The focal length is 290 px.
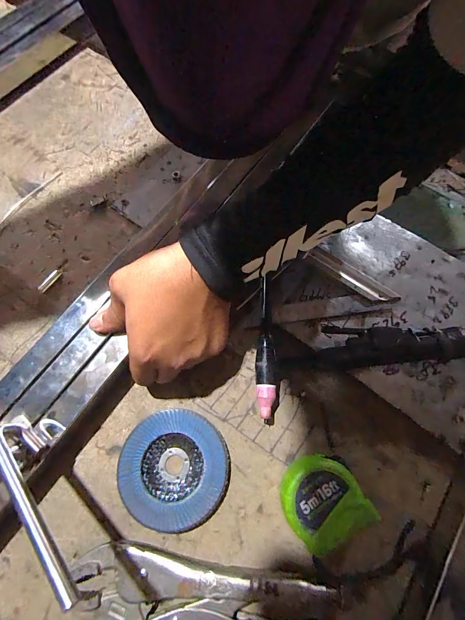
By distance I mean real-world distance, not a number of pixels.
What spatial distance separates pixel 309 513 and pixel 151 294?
0.21 metres

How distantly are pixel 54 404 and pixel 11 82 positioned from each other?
18.48 inches

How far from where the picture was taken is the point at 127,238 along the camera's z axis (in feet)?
1.13

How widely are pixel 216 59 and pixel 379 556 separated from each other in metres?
0.43

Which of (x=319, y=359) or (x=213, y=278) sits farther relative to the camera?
(x=319, y=359)

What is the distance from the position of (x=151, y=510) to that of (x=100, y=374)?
0.12 metres

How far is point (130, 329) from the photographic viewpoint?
8.85 inches

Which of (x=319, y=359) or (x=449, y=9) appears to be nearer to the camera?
(x=449, y=9)

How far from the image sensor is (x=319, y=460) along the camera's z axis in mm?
247

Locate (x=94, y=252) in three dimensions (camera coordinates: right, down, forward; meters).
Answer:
(-0.162, -0.068, 0.341)

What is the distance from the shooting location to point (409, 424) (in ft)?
0.93

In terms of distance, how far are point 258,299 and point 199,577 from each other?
9.61 inches

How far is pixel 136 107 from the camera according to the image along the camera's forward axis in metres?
0.41

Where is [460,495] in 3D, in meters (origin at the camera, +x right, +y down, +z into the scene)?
(0.203, 0.166, 0.259)

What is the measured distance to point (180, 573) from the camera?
22.9 centimetres

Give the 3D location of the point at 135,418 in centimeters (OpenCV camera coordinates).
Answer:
(-9.5, 10.6, 28.3)

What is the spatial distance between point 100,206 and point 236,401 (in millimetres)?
286

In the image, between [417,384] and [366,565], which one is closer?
[366,565]

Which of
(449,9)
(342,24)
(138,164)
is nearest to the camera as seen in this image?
(449,9)

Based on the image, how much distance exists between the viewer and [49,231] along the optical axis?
0.35 m

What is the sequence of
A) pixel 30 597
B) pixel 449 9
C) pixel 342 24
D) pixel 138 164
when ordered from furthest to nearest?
pixel 138 164, pixel 30 597, pixel 342 24, pixel 449 9

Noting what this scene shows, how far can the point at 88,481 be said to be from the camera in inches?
10.34

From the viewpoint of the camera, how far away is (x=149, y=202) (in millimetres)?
361
